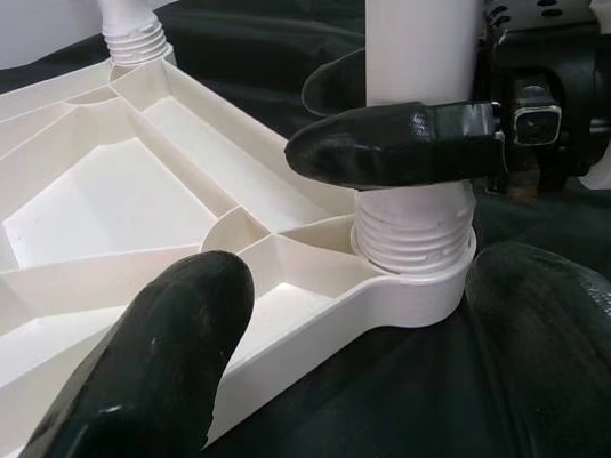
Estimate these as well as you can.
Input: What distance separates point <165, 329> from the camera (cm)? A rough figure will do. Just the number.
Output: 7
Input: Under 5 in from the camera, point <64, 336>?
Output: no
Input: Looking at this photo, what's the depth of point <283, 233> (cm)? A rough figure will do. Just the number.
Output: 22
